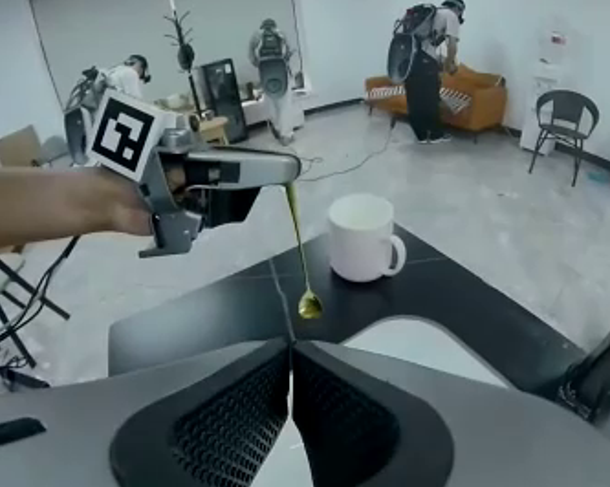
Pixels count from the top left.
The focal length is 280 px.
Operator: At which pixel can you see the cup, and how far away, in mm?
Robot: (361, 238), 322 millimetres
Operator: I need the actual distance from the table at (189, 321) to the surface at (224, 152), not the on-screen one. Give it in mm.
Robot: 230 millimetres.
